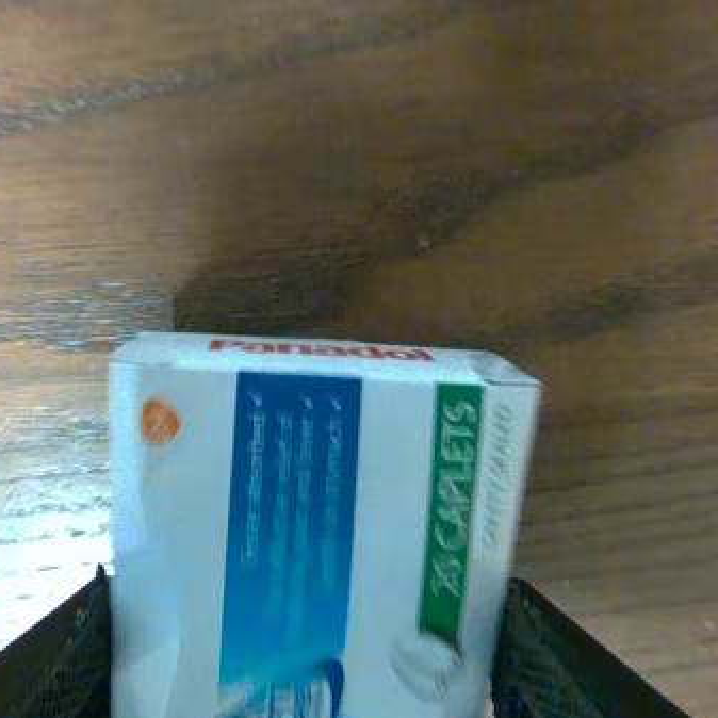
offset from gripper axis to the white Panadol box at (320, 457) (metres) = right: 0.002 / up: 0.032
